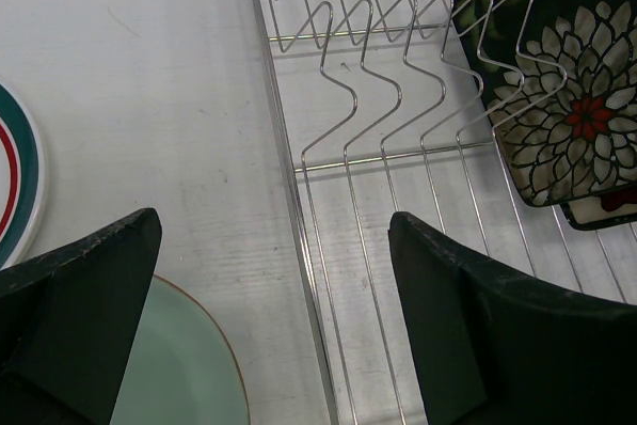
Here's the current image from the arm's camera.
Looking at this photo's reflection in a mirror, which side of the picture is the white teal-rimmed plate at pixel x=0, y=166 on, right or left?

right

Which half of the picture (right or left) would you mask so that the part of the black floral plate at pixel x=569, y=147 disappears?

right

